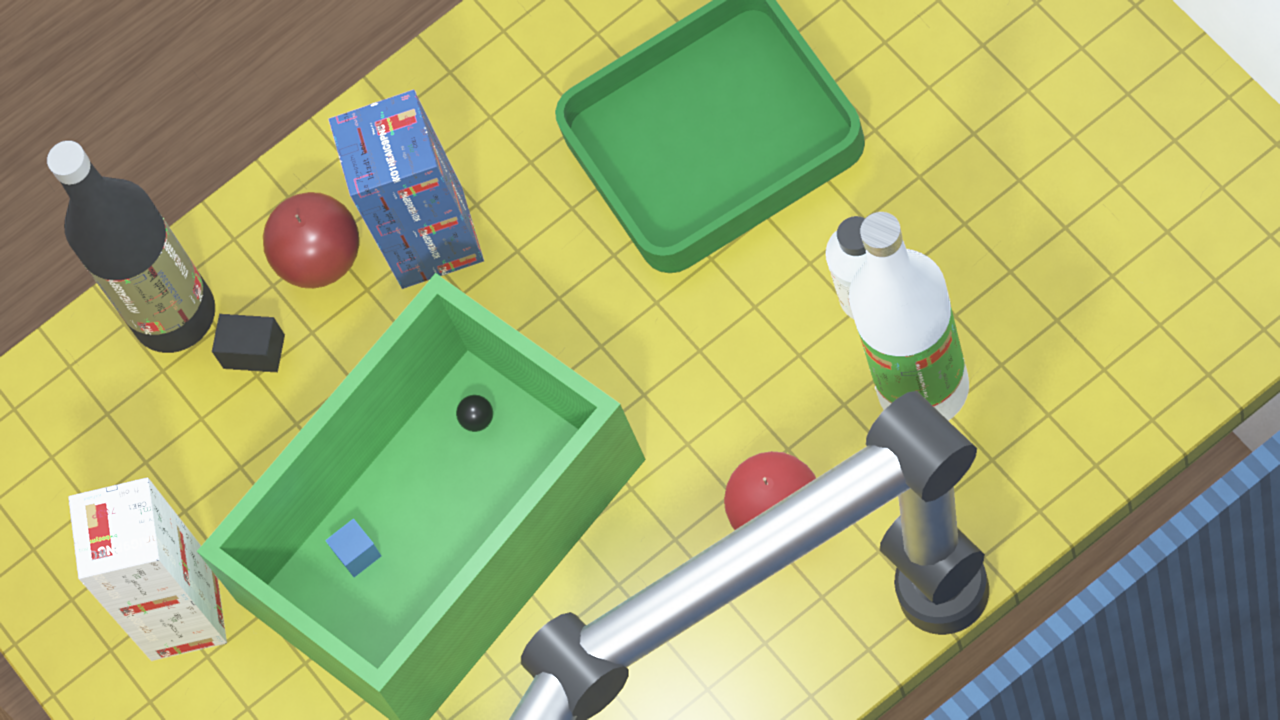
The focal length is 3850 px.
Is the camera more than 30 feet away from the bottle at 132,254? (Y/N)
N.
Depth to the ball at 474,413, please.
10.5 feet.
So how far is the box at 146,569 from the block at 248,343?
1.0 feet.
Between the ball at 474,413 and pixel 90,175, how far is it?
1.2 feet.
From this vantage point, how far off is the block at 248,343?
10.7 feet.
